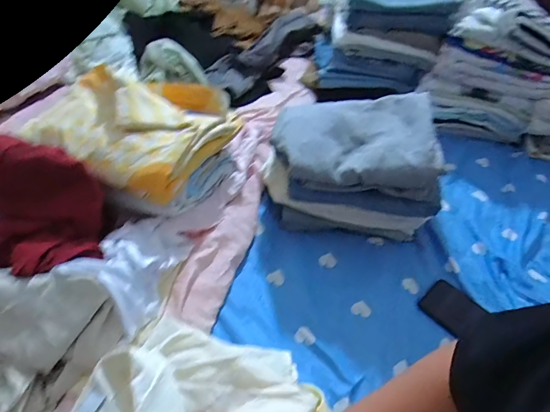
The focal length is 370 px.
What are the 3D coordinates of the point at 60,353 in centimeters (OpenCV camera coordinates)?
(-26.1, 18.0, 45.2)

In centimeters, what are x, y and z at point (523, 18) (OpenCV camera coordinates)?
(51.5, -38.8, 76.9)

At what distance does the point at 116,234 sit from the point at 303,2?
130.8 centimetres

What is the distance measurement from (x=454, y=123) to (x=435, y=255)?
0.447 metres

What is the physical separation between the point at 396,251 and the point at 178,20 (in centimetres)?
95.5

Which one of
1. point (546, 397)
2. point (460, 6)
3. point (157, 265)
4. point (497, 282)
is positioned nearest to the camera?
point (546, 397)

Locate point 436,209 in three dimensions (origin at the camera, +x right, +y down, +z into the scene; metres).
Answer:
(0.273, 0.006, 0.628)

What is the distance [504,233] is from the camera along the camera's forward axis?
755 mm

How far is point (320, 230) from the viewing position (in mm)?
715

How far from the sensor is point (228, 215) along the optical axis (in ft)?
2.196

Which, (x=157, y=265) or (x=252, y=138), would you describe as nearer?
(x=157, y=265)

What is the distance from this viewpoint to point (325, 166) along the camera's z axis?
0.593 metres

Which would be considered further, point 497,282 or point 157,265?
point 497,282

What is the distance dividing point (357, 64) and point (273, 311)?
71.1 centimetres

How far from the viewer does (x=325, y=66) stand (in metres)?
1.010

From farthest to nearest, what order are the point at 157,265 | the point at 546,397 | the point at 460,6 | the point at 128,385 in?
the point at 460,6
the point at 157,265
the point at 128,385
the point at 546,397

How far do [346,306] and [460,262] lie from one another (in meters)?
0.248

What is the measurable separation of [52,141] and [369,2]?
77.6cm

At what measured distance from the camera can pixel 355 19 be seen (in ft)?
3.056

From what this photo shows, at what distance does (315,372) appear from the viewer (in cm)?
52.2

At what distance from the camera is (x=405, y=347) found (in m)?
0.565

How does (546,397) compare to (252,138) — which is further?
(252,138)

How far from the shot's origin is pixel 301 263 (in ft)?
2.178
